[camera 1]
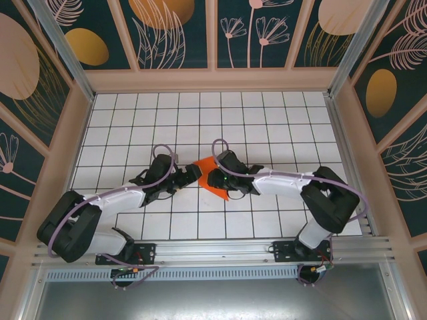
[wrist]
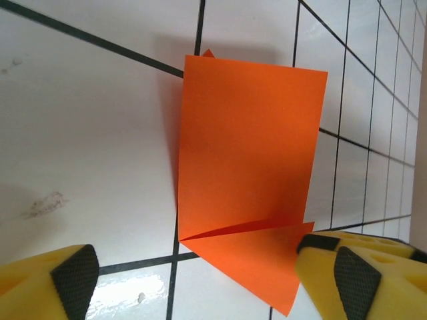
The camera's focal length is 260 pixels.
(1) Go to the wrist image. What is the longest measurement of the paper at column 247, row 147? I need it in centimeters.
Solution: 13.0 centimeters.
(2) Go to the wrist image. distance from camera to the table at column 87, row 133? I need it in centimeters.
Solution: 11.1 centimeters.
